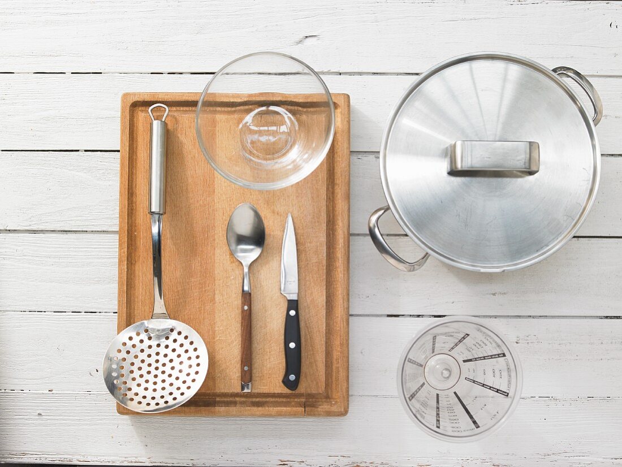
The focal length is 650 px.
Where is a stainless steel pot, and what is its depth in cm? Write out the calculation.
Pixel: (489, 163)
Edge pixels: (379, 250), (588, 82)
Apparent size = √((588 − 379)² + (250 − 82)²) = 268 px
Actual size ≈ 26.8 cm
Distance from the camera = focal length × actual size ÷ apparent size = 650 × 26.8 ÷ 268 = 65.0 cm
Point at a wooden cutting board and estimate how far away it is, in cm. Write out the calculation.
Pixel: (221, 274)
Edge pixels: (149, 93), (316, 413)
Apparent size = √((316 − 149)² + (413 − 93)²) = 361 px
Actual size ≈ 39.8 cm
Distance from the camera = focal length × actual size ÷ apparent size = 650 × 39.8 ÷ 361 = 71.7 cm
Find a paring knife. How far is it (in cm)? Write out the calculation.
Pixel: (292, 306)
Edge pixels: (288, 213), (293, 389)
Apparent size = √((293 − 288)² + (389 − 213)²) = 176 px
Actual size ≈ 19.0 cm
Distance from the camera = focal length × actual size ÷ apparent size = 650 × 19.0 ÷ 176 = 70.2 cm
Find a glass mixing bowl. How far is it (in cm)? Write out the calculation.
Pixel: (265, 120)
Edge pixels: (204, 154), (327, 88)
Apparent size = √((327 − 204)² + (154 − 88)²) = 140 px
Actual size ≈ 14.6 cm
Distance from the camera = focal length × actual size ÷ apparent size = 650 × 14.6 ÷ 140 = 67.8 cm
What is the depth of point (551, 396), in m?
0.740
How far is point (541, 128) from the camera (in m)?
0.650
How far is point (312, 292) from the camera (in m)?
0.713
